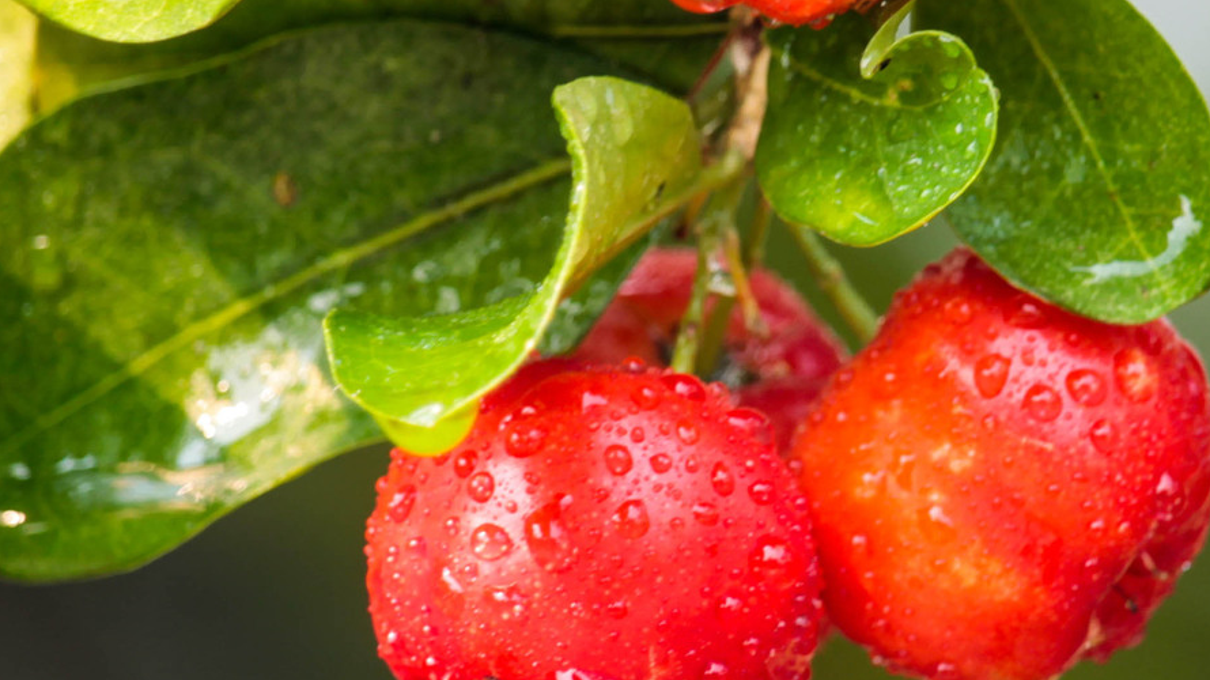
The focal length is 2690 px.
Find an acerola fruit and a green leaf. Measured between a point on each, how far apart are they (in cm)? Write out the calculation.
Acerola fruit: at (1006, 487), depth: about 13.2 cm
Green leaf: at (210, 283), depth: about 13.9 cm
Difference in the image plane: about 4.2 cm
Depth difference = 13.9 - 13.2 = 0.7 cm
Total distance = sqrt(difference in the image plane^2 + depth difference^2) = sqrt(4.2^2 + 0.7^2) = 4.3 cm
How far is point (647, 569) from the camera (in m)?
0.125
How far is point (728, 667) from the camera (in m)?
0.127
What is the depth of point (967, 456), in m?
0.132
